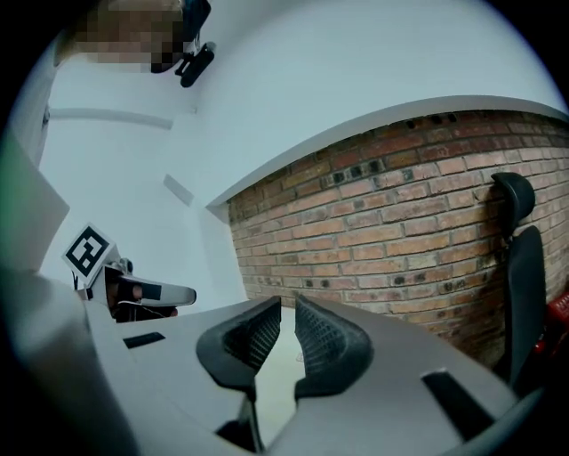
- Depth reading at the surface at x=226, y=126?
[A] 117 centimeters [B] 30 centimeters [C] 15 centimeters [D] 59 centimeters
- D
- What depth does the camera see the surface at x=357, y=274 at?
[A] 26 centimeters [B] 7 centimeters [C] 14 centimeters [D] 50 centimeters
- D
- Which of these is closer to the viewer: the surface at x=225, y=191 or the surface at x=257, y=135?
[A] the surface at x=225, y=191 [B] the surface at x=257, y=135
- B
